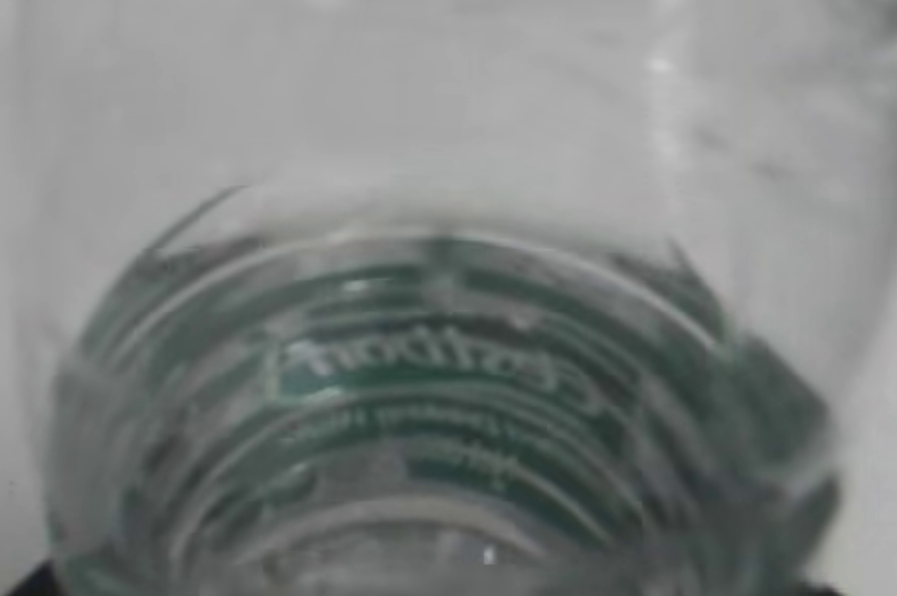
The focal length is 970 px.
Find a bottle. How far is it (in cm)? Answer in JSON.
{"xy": [465, 141], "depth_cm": 32.8}
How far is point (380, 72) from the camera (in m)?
0.368
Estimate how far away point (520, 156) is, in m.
0.321
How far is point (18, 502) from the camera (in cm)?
18.5
